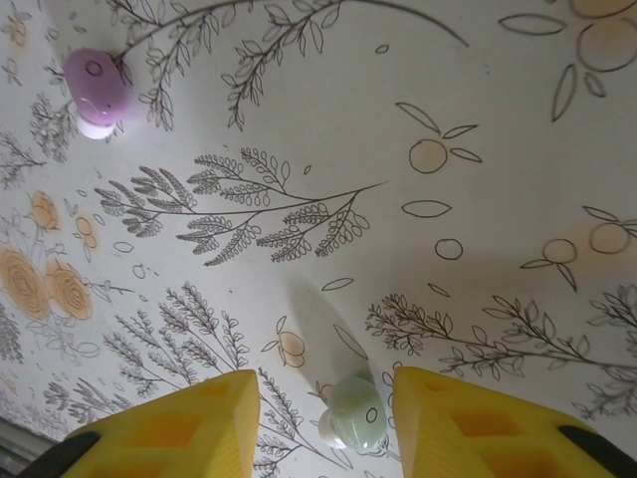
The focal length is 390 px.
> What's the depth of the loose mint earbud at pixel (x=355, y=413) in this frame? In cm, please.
About 10.5 centimetres
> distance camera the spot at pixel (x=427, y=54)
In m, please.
About 0.082 metres
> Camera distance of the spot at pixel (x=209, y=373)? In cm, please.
About 15.1 centimetres
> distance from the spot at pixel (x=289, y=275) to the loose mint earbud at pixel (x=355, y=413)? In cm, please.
About 4.3 centimetres
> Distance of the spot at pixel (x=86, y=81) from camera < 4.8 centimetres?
Nope
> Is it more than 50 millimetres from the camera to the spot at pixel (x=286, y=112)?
Yep
